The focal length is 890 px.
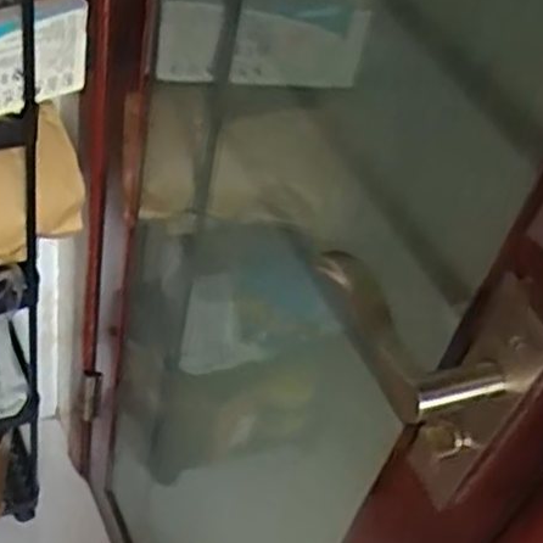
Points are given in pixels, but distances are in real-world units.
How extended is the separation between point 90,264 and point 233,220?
0.718ft

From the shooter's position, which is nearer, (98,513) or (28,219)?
(28,219)

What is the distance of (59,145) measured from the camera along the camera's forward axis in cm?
102.4

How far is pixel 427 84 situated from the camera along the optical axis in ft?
3.39

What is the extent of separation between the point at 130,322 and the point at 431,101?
0.58 meters

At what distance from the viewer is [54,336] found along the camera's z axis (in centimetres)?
136.8

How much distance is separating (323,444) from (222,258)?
1.306ft

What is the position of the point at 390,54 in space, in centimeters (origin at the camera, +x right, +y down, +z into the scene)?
(12.3, -23.0, 103.2)

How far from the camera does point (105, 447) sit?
1.40 m

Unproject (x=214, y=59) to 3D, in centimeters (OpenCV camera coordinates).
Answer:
(-6.1, -21.3, 94.7)

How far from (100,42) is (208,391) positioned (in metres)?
0.62

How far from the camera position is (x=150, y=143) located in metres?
1.01

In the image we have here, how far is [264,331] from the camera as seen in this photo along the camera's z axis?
4.387ft

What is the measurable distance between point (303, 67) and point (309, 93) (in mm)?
26

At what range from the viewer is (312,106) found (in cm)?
98.9

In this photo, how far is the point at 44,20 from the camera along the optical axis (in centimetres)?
86.5

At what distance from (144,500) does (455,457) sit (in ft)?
3.62

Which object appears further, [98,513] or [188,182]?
[98,513]

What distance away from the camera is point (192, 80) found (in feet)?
3.13

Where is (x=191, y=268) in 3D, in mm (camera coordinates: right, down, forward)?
(-108, -3, 1193)
